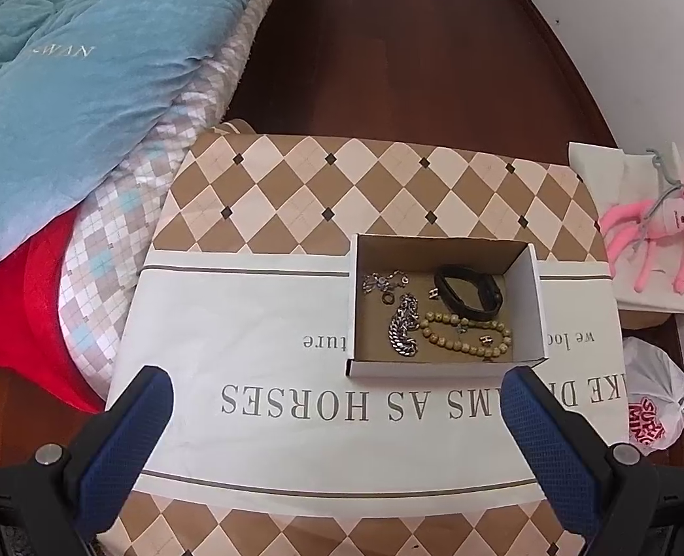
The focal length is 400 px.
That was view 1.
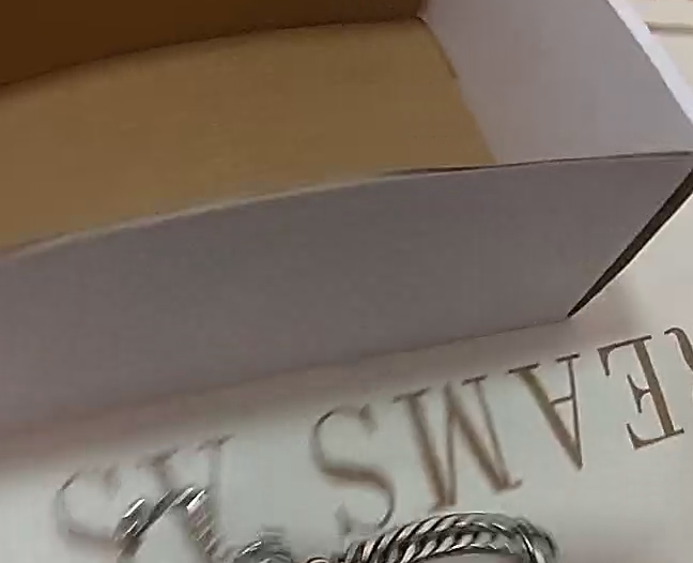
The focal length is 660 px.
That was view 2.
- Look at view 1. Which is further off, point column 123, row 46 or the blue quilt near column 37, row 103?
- point column 123, row 46
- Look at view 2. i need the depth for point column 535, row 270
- 135 mm
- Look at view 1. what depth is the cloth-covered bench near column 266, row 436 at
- 358 mm
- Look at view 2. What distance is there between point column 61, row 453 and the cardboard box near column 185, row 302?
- 58 mm
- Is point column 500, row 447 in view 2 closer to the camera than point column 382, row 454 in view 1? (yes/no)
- yes
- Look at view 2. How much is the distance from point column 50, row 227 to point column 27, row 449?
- 59 mm
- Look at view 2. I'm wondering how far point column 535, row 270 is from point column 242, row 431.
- 73 mm
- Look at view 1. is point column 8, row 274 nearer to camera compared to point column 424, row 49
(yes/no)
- yes
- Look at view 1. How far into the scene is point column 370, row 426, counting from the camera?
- 364 mm
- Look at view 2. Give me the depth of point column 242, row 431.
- 143 mm
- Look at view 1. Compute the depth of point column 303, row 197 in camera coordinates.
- 472 mm
